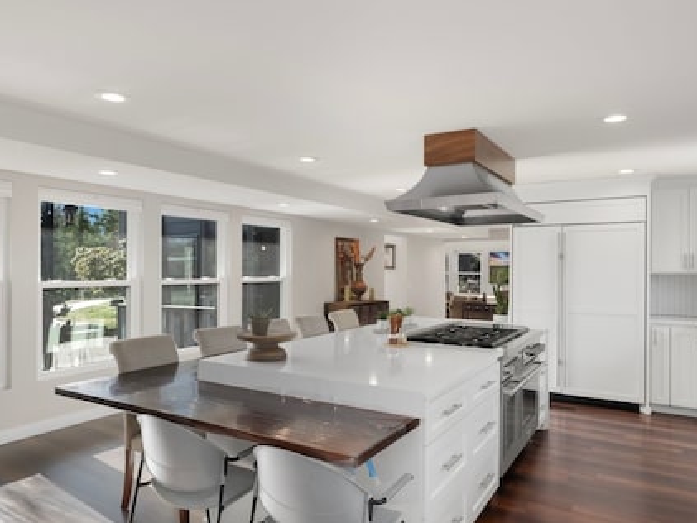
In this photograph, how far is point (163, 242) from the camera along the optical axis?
5484 mm

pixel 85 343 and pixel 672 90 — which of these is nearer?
pixel 672 90

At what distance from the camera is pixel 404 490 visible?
2114 millimetres

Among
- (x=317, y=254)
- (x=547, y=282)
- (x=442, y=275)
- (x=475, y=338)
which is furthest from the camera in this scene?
(x=442, y=275)

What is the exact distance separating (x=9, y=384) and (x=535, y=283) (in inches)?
196

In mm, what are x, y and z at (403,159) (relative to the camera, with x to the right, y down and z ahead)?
(454, -850, 4357)

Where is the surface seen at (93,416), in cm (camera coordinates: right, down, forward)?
(-234, 142, 462)

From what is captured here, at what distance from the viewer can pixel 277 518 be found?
1.80 meters

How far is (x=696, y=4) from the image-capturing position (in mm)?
1845

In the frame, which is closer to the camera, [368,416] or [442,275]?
[368,416]

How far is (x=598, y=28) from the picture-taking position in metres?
2.03

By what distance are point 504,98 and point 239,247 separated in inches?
166

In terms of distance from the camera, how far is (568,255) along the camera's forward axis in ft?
17.4

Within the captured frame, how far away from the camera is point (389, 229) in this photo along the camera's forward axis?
8.88 meters

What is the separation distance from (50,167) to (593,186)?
4.87 meters

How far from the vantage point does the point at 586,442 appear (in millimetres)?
4122

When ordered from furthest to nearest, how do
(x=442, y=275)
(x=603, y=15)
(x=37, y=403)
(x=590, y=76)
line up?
(x=442, y=275) → (x=37, y=403) → (x=590, y=76) → (x=603, y=15)

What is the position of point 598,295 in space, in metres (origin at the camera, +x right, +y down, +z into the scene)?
(2.46, 0.34, 5.17)

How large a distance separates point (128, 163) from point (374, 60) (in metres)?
2.09

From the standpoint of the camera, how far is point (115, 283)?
4.96 m

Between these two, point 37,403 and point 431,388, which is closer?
point 431,388

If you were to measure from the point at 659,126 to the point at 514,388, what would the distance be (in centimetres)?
192

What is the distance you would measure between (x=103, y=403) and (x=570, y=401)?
4.70m
